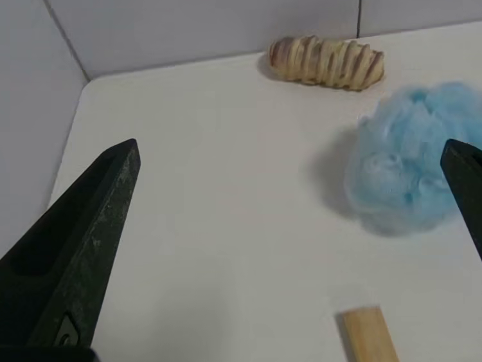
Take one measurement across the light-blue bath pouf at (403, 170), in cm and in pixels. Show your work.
True span ≈ 15.3 cm
Edges: (359, 217), (479, 90)
Span in the image = √((479 - 359)² + (217 - 90)²) = 175 px
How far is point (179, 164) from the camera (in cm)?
46.3
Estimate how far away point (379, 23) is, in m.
0.554
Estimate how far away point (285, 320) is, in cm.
34.6
